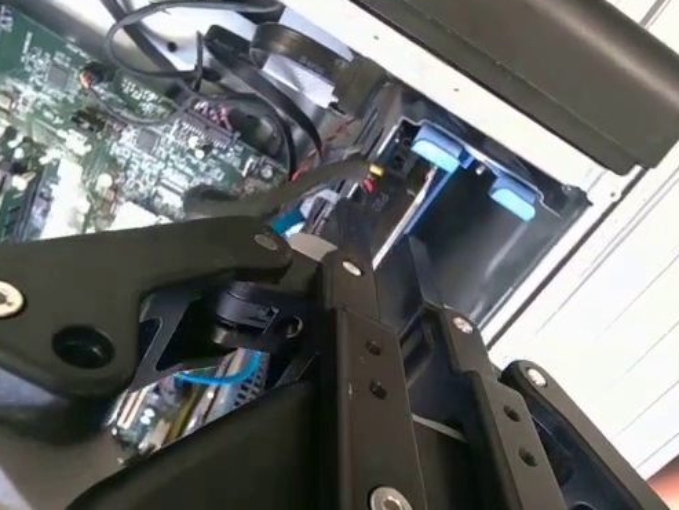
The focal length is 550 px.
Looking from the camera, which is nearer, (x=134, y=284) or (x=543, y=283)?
(x=134, y=284)

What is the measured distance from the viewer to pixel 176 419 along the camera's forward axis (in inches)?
16.92

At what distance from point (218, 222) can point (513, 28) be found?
10.6 cm

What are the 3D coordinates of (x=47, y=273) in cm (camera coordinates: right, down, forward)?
(-4.1, 0.3, 7.7)

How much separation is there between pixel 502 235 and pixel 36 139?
0.291 metres

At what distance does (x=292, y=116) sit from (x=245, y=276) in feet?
0.773

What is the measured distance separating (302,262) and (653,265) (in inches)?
12.55

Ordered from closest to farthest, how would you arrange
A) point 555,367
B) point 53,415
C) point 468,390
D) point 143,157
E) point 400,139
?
point 53,415 → point 468,390 → point 400,139 → point 143,157 → point 555,367

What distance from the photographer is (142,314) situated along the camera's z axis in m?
0.087

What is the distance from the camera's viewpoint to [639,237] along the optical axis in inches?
13.62

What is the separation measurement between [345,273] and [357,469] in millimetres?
57

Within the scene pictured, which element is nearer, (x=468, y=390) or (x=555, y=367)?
(x=468, y=390)

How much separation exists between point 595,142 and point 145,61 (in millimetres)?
266

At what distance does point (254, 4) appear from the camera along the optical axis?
0.731ft

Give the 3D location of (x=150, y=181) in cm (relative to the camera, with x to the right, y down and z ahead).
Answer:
(-12.0, -4.7, 35.1)

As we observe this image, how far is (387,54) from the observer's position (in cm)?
16.3

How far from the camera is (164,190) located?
35.3 cm

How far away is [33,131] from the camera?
1.132 ft

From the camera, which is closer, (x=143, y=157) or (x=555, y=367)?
(x=143, y=157)

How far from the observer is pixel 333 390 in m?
0.082

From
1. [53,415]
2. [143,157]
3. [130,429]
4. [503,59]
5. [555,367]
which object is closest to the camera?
[53,415]

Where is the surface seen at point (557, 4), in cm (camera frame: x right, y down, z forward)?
(6.3, -7.2, 15.5)

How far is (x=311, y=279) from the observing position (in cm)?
11.8
